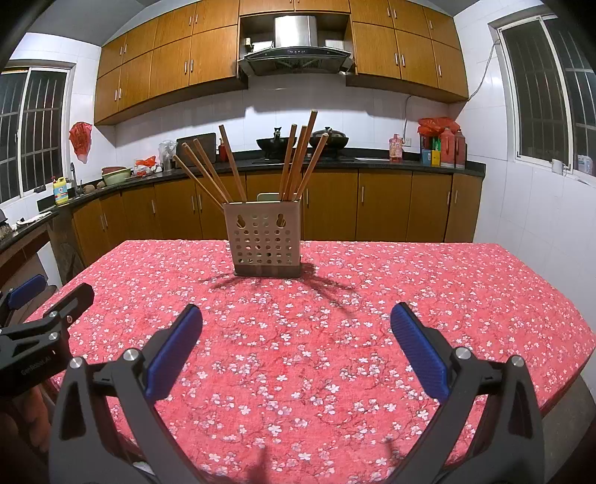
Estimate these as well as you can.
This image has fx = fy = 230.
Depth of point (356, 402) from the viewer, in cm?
About 18.7 cm from the camera.
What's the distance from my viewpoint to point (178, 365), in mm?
The camera is 78 mm from point (178, 365).
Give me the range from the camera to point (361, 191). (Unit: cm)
Estimated at 150.6 cm.
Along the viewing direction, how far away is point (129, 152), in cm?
Looks like 186.7 cm.
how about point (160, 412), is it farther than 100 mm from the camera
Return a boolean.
true
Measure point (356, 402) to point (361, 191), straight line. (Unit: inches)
Close to 57.7 in.
